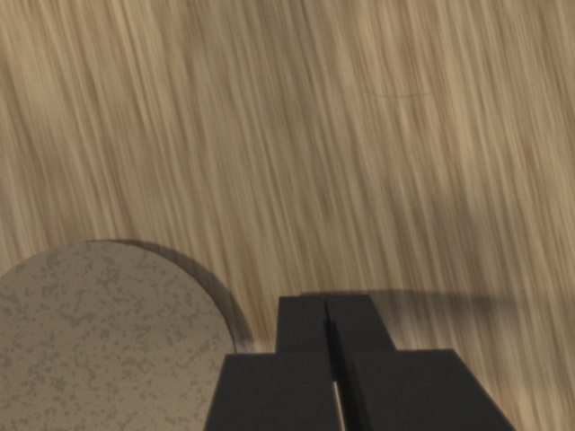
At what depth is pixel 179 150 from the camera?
0.438 feet

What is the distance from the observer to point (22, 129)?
0.431ft

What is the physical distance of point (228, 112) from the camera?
13.4 cm

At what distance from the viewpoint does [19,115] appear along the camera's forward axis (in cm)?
13.1

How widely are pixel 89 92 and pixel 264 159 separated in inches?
2.47

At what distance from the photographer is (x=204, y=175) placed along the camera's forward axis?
134 mm

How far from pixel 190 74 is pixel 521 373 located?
0.513ft

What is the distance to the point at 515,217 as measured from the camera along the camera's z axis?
0.456 ft

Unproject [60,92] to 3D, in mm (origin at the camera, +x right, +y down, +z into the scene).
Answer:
(-76, -41, 132)

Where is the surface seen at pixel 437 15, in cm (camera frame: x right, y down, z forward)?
(5.2, -6.9, 13.6)

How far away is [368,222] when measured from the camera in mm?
137

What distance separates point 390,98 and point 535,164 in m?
0.06

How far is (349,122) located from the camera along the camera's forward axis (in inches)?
5.34

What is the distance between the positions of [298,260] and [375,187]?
3.7 centimetres
